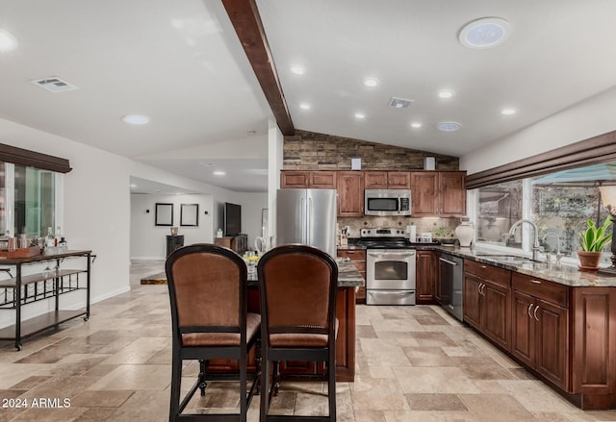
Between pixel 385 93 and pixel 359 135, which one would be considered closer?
pixel 385 93

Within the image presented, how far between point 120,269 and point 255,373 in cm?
435

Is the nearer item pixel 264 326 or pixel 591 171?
pixel 264 326

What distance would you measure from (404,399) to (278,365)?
91 centimetres

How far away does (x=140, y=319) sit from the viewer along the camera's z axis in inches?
173

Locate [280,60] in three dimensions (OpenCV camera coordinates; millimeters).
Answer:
(-257, -1417, 3301)

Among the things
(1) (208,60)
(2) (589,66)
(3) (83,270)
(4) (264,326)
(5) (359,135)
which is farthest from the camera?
(5) (359,135)

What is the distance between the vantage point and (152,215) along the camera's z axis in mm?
10812

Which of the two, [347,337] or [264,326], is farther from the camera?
[347,337]

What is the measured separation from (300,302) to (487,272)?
2429 millimetres

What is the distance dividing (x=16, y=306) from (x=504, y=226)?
5.76 metres

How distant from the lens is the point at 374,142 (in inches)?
233

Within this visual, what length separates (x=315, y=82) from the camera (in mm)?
3725

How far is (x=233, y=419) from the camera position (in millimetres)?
1993

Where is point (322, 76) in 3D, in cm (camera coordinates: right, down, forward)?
(15, -136, 355)

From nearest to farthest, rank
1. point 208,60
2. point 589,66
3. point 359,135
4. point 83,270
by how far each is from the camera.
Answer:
1. point 589,66
2. point 208,60
3. point 83,270
4. point 359,135

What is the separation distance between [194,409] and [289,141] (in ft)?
14.4

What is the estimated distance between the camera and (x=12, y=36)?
2527 mm

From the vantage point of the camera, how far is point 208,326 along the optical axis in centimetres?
196

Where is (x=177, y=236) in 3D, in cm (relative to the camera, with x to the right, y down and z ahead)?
(-382, 76, 1031)

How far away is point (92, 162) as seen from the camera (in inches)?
204

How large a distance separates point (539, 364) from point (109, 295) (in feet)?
18.7

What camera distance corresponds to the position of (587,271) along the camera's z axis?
2799 mm
